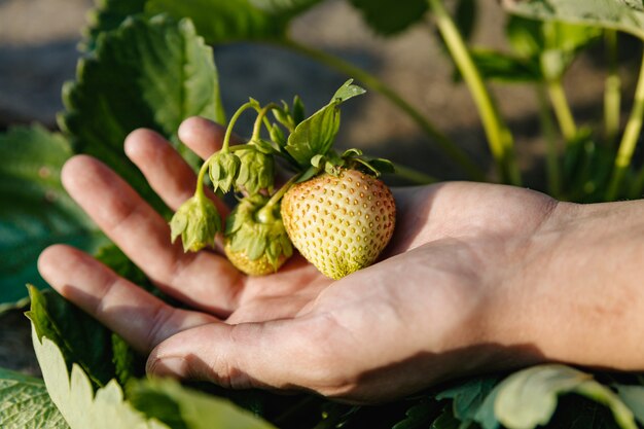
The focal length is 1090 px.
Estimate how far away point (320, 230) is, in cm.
32.1
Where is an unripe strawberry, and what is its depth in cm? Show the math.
Pixel: (340, 220)
Edges: (284, 223), (395, 217)
Apparent span = √((395 - 284)² + (223 - 217)²) = 111 px
Physical span ≈ 3.3 cm
Depth = focal length × physical span / apparent span = 1090 × 3.3 / 111 = 32.4 cm
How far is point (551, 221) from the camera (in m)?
0.325
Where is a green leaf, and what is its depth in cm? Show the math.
Pixel: (140, 91)
Edges: (76, 150), (195, 35)
Apparent span = √((195 - 76)² + (150 - 35)²) = 165 px
Physical span ≈ 6.1 cm
Depth = focal length × physical span / apparent span = 1090 × 6.1 / 165 = 40.3 cm
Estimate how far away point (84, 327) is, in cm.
35.6
